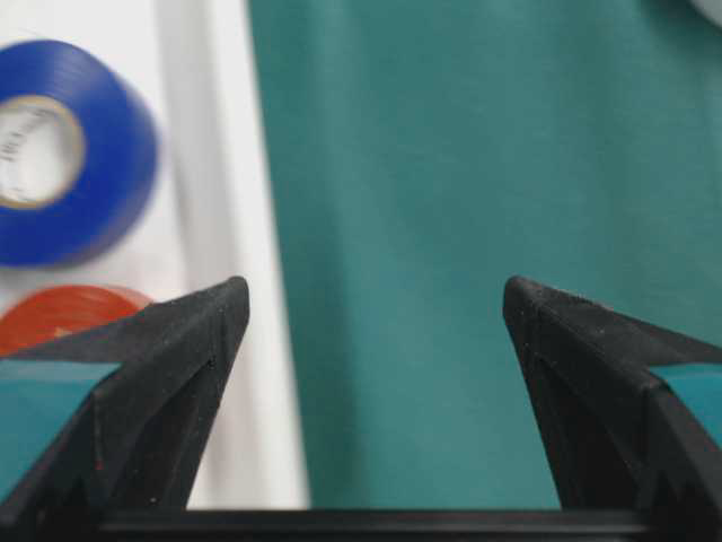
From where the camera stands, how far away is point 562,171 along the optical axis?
22.4 centimetres

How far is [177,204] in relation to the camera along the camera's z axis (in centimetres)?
23.7

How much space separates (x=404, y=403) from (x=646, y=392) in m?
0.14

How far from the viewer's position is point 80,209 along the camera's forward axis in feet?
0.73

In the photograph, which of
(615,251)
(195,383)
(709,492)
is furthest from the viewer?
(615,251)

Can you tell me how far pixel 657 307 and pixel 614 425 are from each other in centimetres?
13.4

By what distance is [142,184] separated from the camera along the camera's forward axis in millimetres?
230

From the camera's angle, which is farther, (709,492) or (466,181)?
(466,181)

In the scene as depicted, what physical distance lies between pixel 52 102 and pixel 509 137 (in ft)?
0.48

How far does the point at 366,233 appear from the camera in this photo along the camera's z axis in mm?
229

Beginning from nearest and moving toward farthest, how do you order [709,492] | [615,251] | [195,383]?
[709,492] < [195,383] < [615,251]

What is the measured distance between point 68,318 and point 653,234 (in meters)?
0.18

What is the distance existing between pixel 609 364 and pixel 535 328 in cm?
3.6

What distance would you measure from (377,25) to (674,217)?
0.11 m

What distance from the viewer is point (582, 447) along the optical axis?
0.415ft

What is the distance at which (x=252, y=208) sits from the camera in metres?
0.19

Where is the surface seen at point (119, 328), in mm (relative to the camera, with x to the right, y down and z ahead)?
(-40, 11, 125)

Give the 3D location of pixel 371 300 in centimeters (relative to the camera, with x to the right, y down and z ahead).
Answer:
(0.7, 1.1, 22.7)

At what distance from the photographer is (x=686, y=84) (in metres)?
0.22

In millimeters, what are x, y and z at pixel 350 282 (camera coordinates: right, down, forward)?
(0, 5, 228)

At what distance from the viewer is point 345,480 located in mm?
223

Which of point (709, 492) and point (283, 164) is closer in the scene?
point (709, 492)

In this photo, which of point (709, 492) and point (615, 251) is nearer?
point (709, 492)
